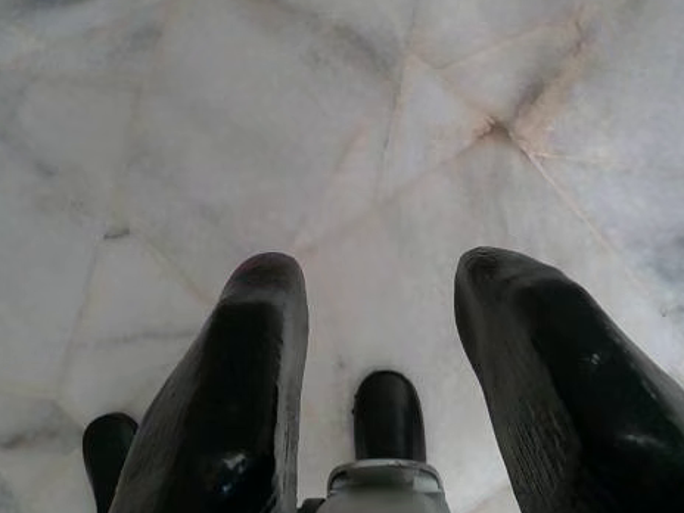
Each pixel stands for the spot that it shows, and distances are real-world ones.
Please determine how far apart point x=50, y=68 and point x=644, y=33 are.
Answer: 71.4 cm
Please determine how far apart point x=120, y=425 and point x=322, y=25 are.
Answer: 51.0 cm
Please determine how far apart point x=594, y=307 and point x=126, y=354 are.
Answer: 65.2 cm
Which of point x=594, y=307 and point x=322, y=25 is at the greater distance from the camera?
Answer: point x=322, y=25
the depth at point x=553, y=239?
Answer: 65.0 cm
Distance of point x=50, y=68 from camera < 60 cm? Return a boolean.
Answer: false
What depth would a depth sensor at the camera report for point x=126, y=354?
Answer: 65.8 cm
